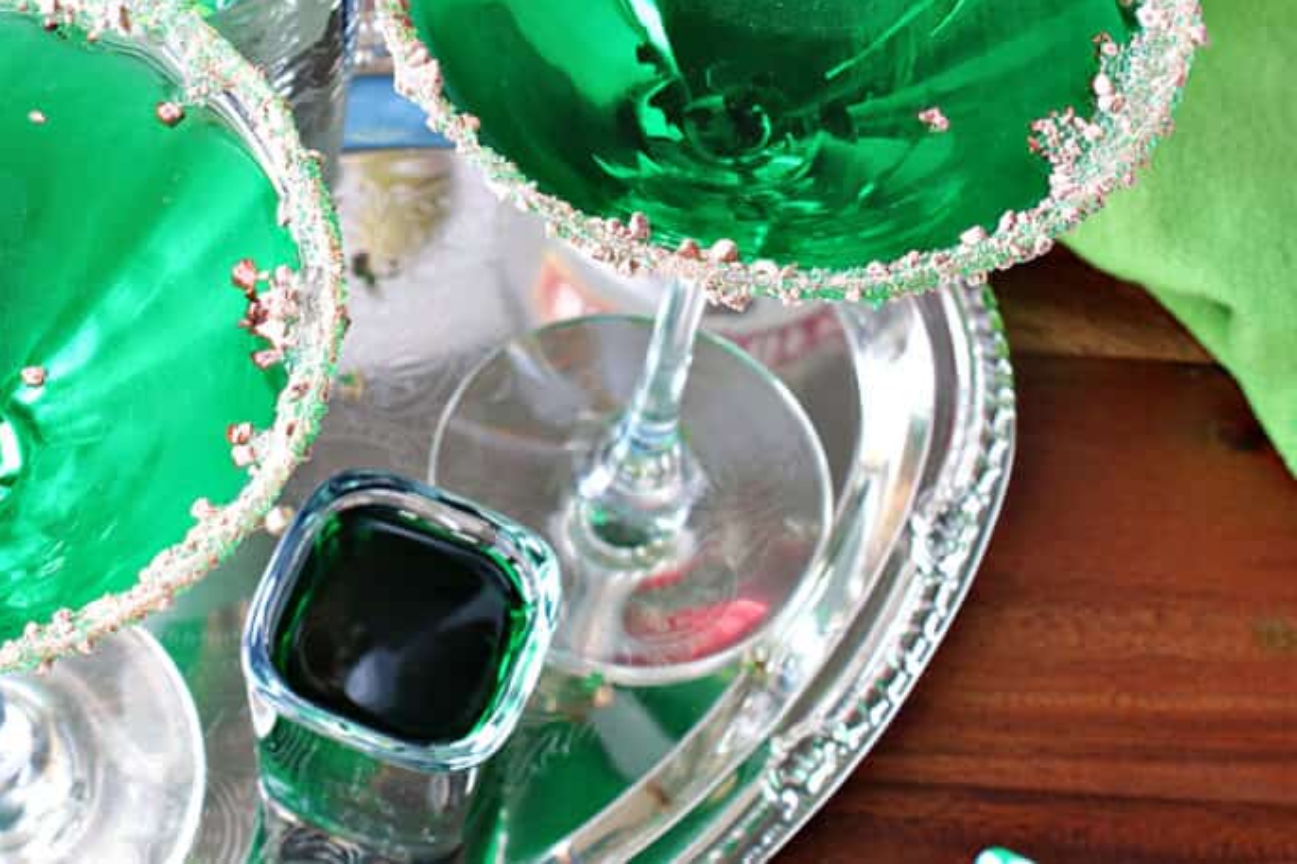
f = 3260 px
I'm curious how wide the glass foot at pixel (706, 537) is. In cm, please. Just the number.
6.6

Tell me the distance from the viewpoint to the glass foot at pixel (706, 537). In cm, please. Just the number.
55.2

